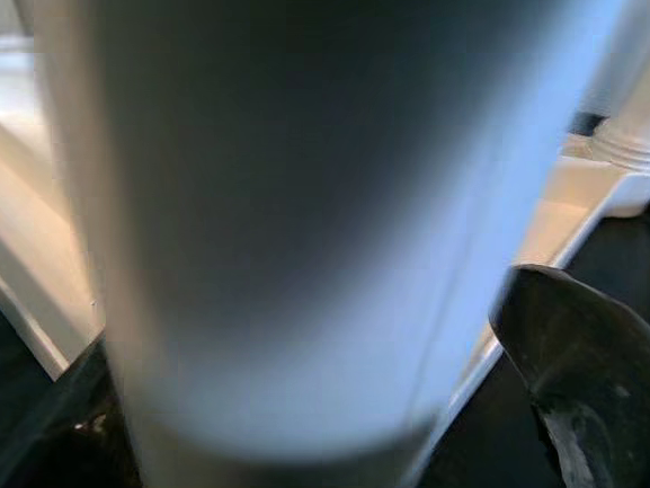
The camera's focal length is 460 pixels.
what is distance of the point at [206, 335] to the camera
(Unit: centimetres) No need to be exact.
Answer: 6 cm
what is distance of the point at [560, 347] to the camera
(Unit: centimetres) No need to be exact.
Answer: 7 cm
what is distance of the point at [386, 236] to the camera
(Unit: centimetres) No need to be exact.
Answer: 7 cm
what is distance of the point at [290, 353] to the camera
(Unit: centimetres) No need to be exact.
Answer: 6 cm
